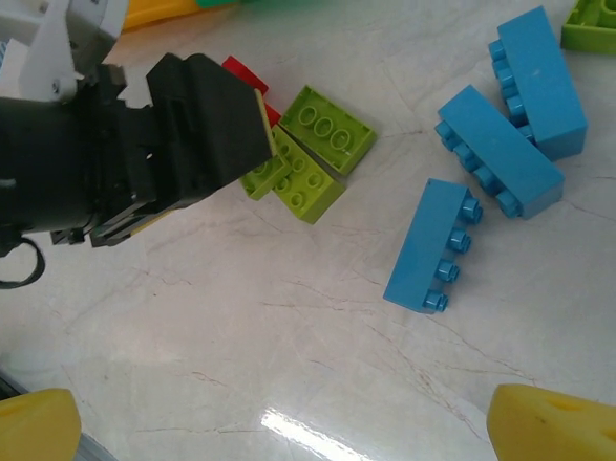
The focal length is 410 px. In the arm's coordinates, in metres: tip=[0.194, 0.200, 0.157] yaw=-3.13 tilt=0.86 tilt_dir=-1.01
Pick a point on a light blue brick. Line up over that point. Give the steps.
Light blue brick: pixel (514, 173)
Where the gripper would land: (427, 376)
Gap right in the picture ≈ 0.053 m
Gap up in the picture ≈ 0.088 m
Picture right, in the arm's axes = (cos(yaw), sin(yaw)) = (cos(-3.13), sin(-3.13)) = (-1.000, -0.012)
Picture up, in the arm's axes = (-sin(yaw), cos(yaw)) = (0.012, -1.000)
Move = gap right × picture right + gap up × picture up = 0.053 × (-1.000, -0.012) + 0.088 × (0.012, -1.000) = (-0.052, -0.089) m
Goal = tip + move = (0.194, 0.200) + (-0.052, -0.089) = (0.142, 0.111) m
Distance to move = √((-0.052)² + (-0.089)²) = 0.103 m
Lined up before moving (within 0.02 m)? 0.103 ≥ 0.02, so no
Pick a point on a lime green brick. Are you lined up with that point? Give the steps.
Lime green brick: pixel (323, 126)
Where the gripper would land: (427, 376)
Gap right in the picture ≈ -0.047 m
Gap up in the picture ≈ 0.155 m
Picture right, in the arm's axes = (cos(yaw), sin(yaw)) = (cos(-3.13), sin(-3.13)) = (-1.000, -0.012)
Picture up, in the arm's axes = (-sin(yaw), cos(yaw)) = (0.012, -1.000)
Move = gap right × picture right + gap up × picture up = -0.047 × (-1.000, -0.012) + 0.155 × (0.012, -1.000) = (0.049, -0.154) m
Goal = tip + move = (0.194, 0.200) + (0.049, -0.154) = (0.243, 0.046) m
Distance to move = √(0.049² + (-0.154)²) = 0.162 m
Lined up (within 0.02 m)? 0.162 ≥ 0.02, so no
